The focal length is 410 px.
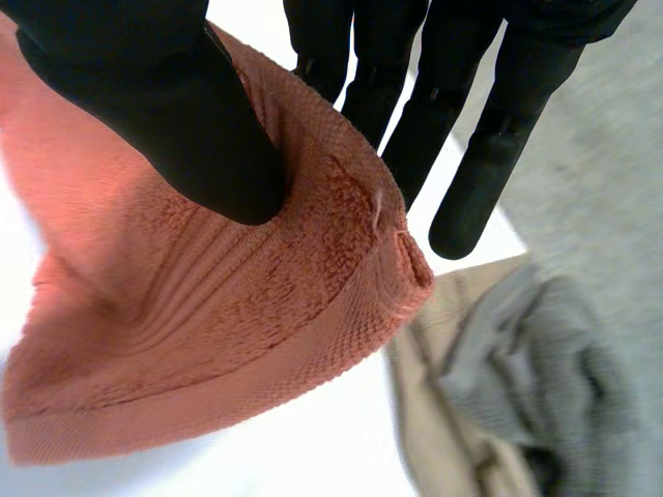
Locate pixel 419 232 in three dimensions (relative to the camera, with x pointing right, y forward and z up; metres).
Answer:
(0.104, 0.465, 0.014)

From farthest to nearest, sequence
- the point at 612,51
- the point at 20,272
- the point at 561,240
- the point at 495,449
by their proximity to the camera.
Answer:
the point at 561,240 > the point at 612,51 > the point at 495,449 > the point at 20,272

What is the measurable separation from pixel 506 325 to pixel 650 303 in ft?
1.312

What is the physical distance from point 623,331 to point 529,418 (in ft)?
1.515

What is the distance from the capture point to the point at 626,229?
1.868ft

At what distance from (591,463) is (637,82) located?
487 millimetres

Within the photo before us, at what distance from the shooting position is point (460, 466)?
0.303 metres

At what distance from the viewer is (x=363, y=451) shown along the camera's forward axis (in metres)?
0.289

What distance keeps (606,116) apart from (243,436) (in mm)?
591

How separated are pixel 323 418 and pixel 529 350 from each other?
15.0 cm

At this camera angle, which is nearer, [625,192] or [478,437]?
[478,437]

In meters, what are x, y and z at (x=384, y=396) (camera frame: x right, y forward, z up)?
(0.045, 0.323, -0.120)

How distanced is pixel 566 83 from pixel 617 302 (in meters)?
0.331

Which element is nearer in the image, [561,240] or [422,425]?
[422,425]

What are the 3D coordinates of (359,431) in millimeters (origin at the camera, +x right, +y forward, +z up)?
(23, 295, -135)

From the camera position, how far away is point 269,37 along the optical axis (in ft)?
1.481

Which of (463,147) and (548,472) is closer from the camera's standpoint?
(548,472)

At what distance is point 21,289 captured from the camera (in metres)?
0.221

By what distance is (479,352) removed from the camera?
301mm

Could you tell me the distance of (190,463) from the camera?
0.730ft

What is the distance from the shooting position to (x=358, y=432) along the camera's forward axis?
0.966 feet

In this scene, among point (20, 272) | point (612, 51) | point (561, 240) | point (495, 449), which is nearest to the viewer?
point (20, 272)

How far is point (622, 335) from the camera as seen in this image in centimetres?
61.8
